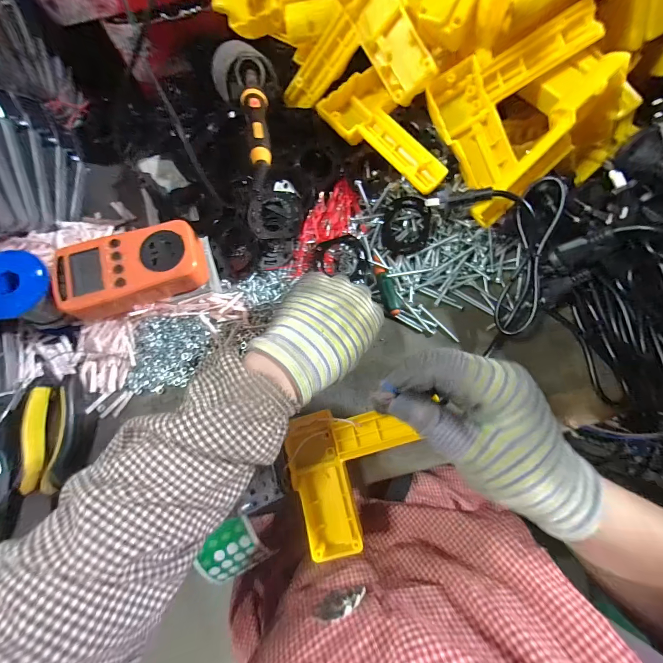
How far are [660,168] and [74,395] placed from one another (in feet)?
1.793

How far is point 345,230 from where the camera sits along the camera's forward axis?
319mm

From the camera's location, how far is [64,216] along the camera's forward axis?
0.328 m

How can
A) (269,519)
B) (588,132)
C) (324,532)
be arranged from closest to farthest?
1. (324,532)
2. (588,132)
3. (269,519)

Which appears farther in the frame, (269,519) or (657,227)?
(269,519)

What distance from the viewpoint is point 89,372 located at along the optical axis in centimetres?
30.0

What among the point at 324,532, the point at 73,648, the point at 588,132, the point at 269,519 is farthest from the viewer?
the point at 269,519

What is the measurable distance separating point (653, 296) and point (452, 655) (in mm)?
328

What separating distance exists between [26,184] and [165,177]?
122mm

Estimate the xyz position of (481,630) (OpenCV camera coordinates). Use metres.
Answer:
(0.093, 0.185, 0.186)

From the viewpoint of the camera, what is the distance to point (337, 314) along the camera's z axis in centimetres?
23.7

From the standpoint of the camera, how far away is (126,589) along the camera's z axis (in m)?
0.160

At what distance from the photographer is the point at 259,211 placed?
31.3cm

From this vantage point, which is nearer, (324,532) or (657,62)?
(324,532)

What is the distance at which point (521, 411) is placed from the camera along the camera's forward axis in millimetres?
163

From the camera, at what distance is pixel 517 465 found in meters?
0.166

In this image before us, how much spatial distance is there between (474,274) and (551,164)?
0.383 ft

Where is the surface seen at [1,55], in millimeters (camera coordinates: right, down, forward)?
(-311, -259, 282)

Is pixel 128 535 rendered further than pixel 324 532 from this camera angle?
No

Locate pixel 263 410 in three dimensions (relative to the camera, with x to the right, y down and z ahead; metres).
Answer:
(-0.043, 0.050, 0.191)

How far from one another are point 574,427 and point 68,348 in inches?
20.34

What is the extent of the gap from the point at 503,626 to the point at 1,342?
1.532 ft

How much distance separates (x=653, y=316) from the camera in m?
0.277
